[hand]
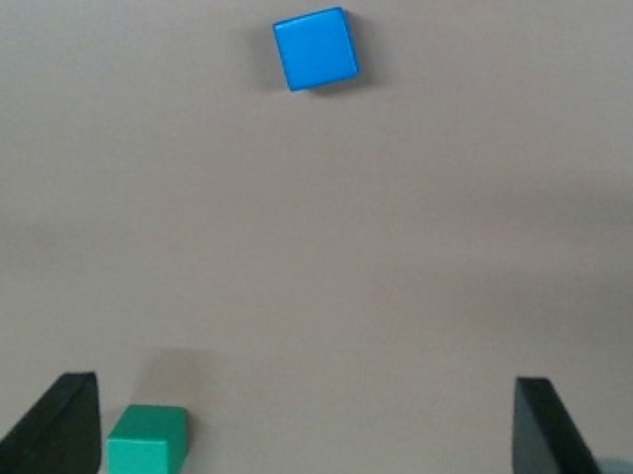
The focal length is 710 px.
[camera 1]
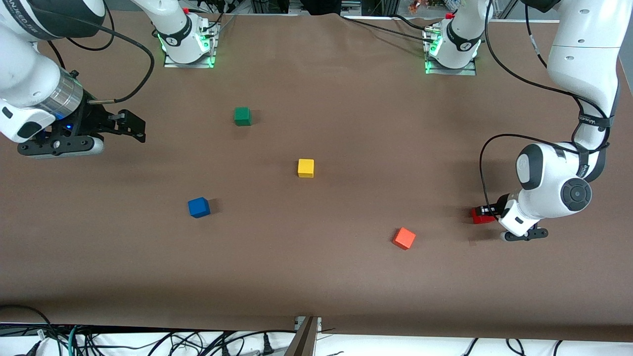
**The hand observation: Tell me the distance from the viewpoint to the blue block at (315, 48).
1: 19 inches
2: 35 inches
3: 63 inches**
1

